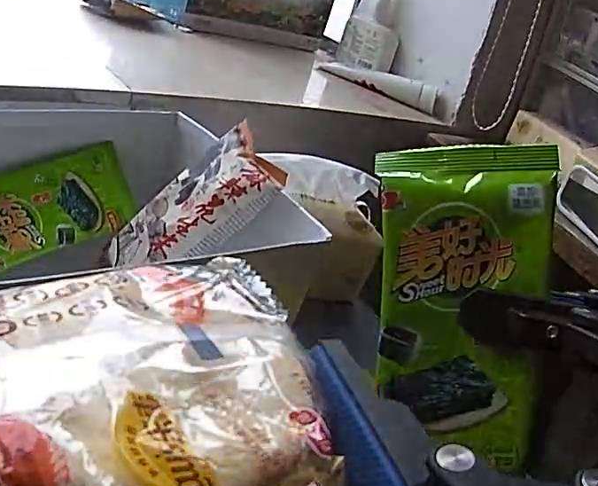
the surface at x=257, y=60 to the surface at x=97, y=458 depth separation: 680 mm
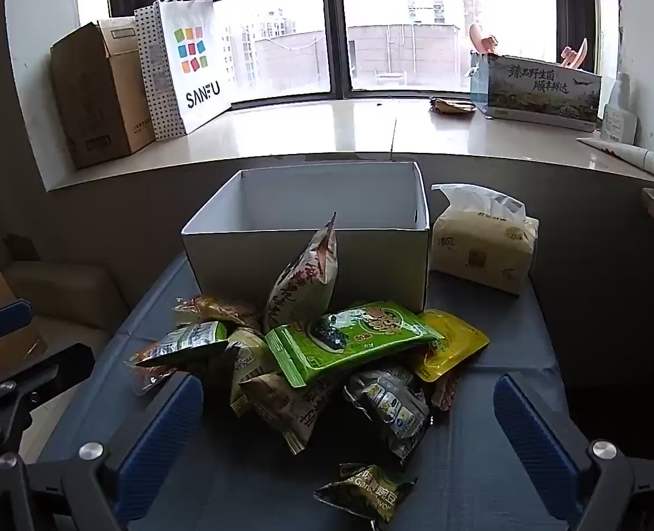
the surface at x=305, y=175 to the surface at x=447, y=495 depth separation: 314 mm
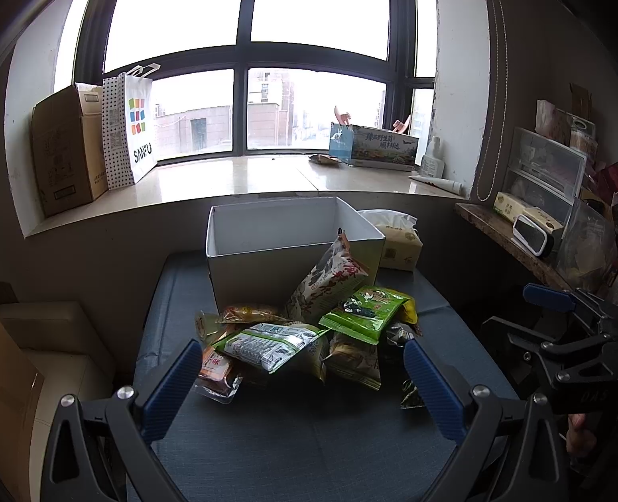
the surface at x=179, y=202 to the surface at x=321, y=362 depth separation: 227 mm
